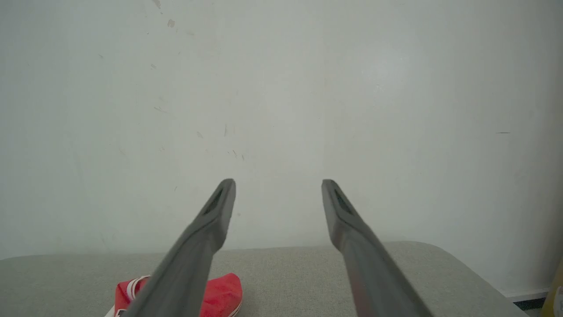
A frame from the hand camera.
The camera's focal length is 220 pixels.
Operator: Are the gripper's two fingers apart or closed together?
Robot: The two fingers are apart, with a gap between them.
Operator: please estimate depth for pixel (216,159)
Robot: 53.3 centimeters.
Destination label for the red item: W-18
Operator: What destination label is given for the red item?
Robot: W-18
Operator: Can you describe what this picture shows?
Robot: Two grey gripper fingers reach over a grey surface in front of a pale, scuffed wall, with a red and white item partly visible at the lower left.
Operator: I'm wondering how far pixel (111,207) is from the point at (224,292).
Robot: 46.7 centimeters.
